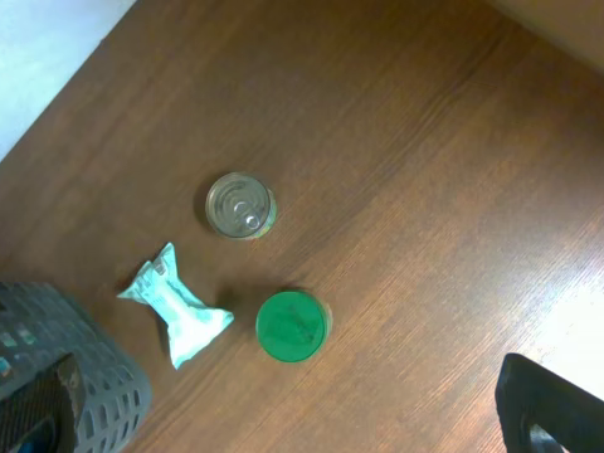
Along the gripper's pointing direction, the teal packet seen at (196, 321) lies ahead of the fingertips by 28.6 cm.
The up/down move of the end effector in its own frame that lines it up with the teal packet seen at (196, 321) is 20.7 cm down.
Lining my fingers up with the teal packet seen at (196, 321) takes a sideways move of 10.5 cm to the left.
